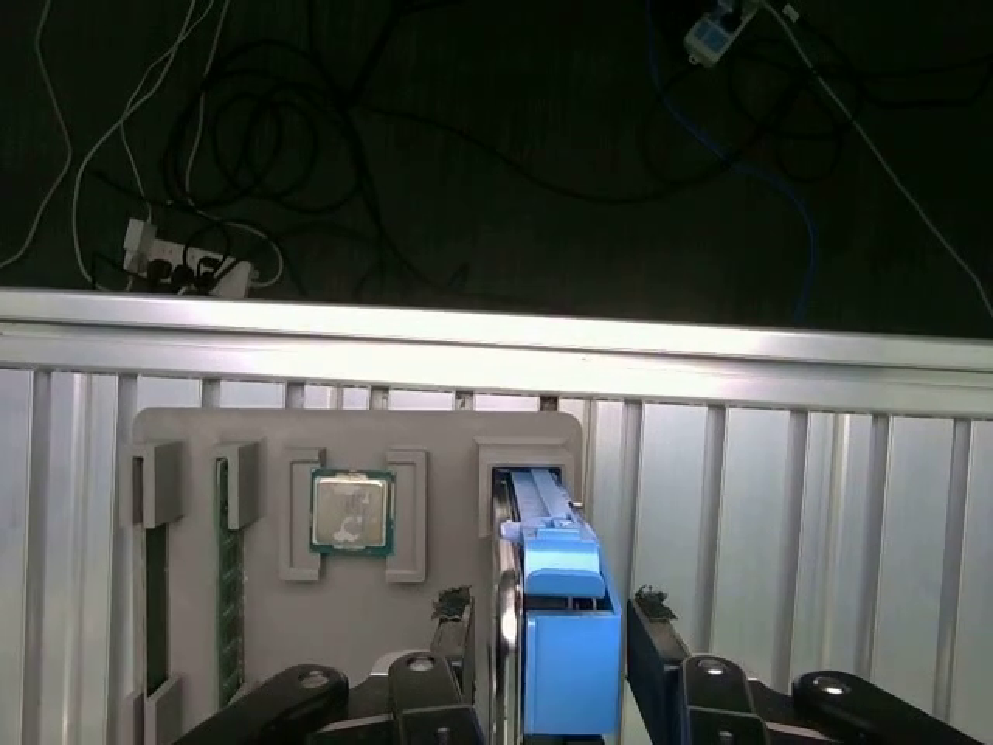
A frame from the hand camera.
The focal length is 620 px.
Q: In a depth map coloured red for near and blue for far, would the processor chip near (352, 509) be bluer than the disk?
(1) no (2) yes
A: (2)
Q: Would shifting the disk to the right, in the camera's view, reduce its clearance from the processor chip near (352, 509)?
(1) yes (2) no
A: (2)
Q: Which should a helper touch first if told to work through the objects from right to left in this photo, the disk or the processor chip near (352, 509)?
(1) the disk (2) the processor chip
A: (1)
